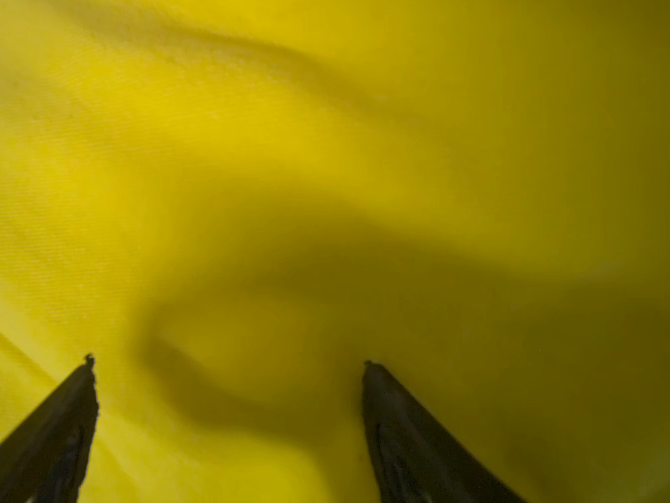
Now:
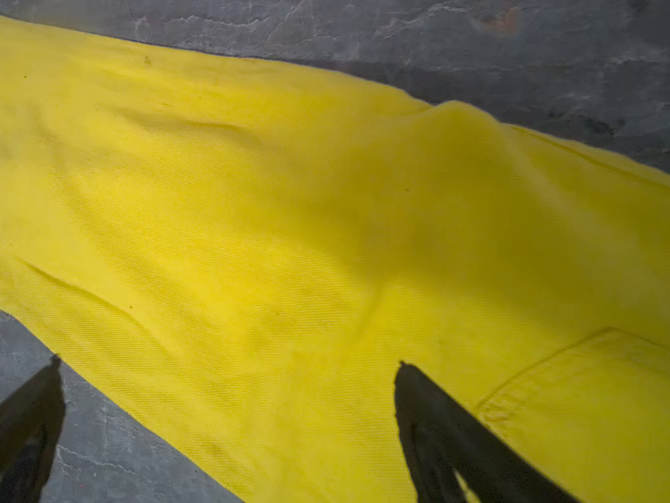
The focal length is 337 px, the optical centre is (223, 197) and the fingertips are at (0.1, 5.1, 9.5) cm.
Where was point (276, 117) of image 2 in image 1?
[400, 33]
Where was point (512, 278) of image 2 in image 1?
out of view
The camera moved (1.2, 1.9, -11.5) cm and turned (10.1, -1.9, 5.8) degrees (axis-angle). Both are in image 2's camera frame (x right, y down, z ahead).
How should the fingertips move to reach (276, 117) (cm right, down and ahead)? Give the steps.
In image 1: (400, 33)
Lens distortion: small
Without the rotation = (400, 33) rotated by (-10.1, 1.9, -5.8) degrees = (388, 83)
Parallax in x = 388 − 276 = 112 px
Pixels from centre = 388 − 223 = 165 px
Depth = (focal length × move right − pixels from centre × move ahead) / parallax = (337 × 1.2 − 165 × (-11.5)) / 112 = (404.4 − (-1897.5)) / 112 = 2301.9 / 112 = 20.6 cm
Right of the camera ≈ 3.2 cm
Down from the camera ≈ -4.5 cm
From the fingertips = (right, down, depth) − fingertips = (3.2, -4.5, 20.6) − (0.1, 5.1, 9.5) = (3.1, -9.6, 11.1) cm
If I closed now, would that point be between the fingertips? no
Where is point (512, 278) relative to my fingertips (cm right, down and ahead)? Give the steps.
In image 1: out of view, so can't triangulate
Depth by eye ≈ 14.9 cm
Right of the camera ≈ 12.8 cm
Down from the camera ≈ 3.4 cm
From the fingertips = (right, down, depth) − fingertips = (12.8, 3.4, 14.9) − (0.1, 5.1, 9.5) = (12.7, -1.7, 5.4) cm
If I closed now, would that point be between the fingertips? no
